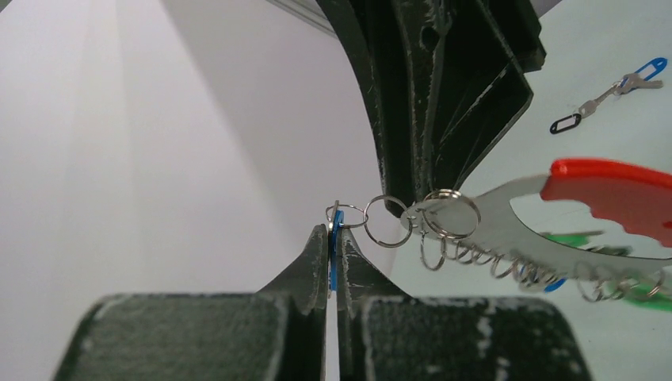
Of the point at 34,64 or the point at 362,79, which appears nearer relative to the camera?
the point at 362,79

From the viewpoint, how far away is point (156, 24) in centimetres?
73.5

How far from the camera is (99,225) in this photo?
612 mm

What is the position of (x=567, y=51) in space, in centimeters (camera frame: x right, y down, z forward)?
(37.6, -23.0, 55.5)

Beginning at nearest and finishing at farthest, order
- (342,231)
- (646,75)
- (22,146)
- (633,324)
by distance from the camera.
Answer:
1. (342,231)
2. (633,324)
3. (646,75)
4. (22,146)

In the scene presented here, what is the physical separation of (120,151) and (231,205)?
0.231 metres

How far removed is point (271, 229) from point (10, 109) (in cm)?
51.0

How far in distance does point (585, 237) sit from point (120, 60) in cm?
85.4

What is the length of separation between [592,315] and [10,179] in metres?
0.871

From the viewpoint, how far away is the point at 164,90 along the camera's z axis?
0.710 metres

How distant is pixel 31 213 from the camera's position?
578 millimetres

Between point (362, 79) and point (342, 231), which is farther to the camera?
point (362, 79)

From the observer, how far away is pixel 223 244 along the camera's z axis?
0.688 m

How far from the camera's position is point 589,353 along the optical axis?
34.8 cm

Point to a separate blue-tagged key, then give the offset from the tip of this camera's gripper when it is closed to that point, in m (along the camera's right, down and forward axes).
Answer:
(634, 80), offset (0.372, -0.157, 0.274)

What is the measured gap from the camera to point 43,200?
0.588m

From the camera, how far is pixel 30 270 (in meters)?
0.562

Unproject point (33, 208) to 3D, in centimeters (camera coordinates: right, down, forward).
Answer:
(-52.4, 3.0, 58.0)
